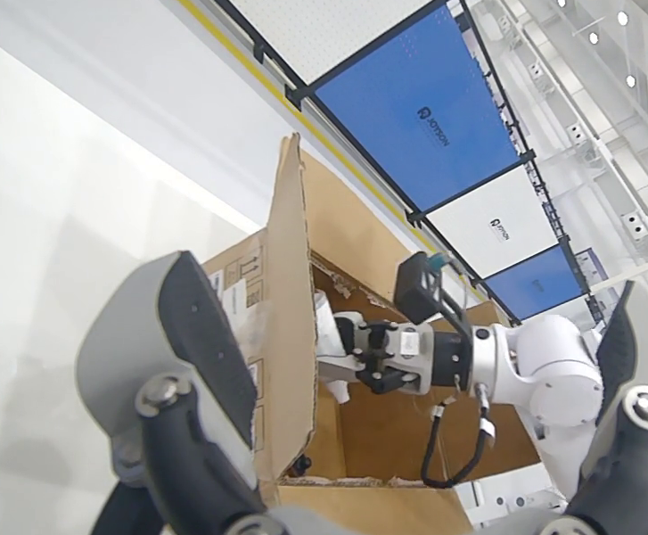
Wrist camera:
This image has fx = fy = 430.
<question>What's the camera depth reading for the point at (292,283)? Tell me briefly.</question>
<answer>Somewhere near 12 inches.</answer>
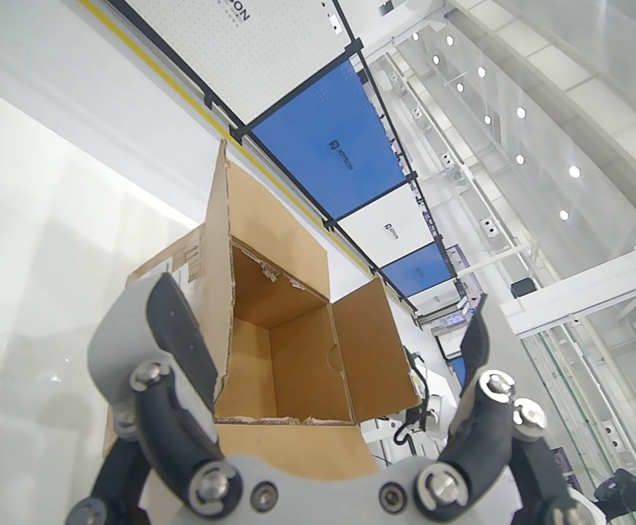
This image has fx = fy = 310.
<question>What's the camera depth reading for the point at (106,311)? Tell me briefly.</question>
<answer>Somewhere near 15 inches.</answer>
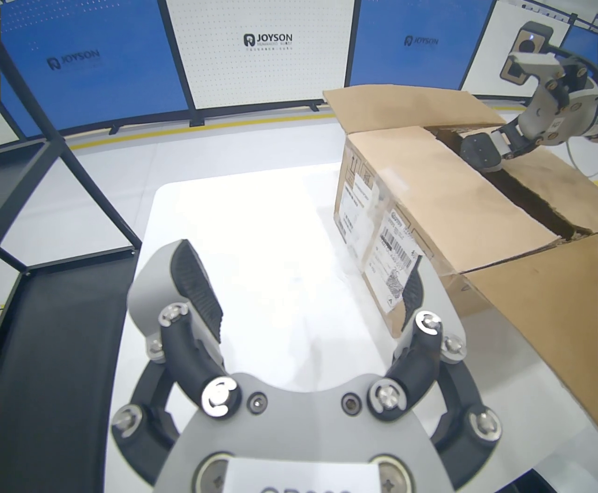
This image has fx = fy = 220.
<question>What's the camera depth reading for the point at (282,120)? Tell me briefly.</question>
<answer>Somewhere near 87 inches.</answer>
